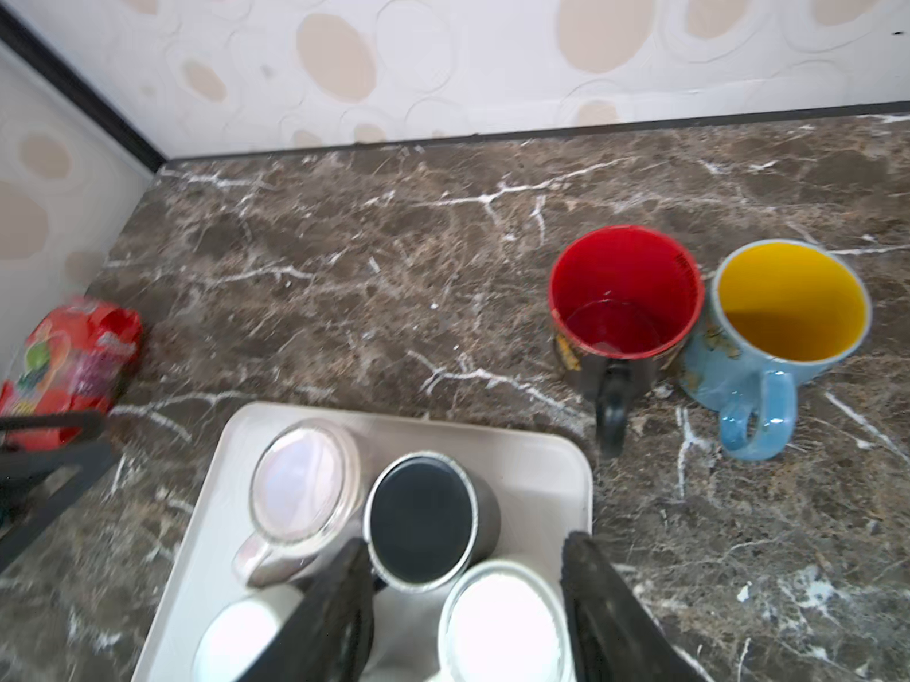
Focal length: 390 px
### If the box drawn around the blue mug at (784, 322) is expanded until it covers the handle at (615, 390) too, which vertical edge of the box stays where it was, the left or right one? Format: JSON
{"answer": "right"}

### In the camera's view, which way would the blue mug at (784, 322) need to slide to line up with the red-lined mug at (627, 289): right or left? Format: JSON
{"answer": "left"}

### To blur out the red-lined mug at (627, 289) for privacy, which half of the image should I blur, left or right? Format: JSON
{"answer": "right"}

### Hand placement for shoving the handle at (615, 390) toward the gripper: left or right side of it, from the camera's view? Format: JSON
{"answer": "right"}

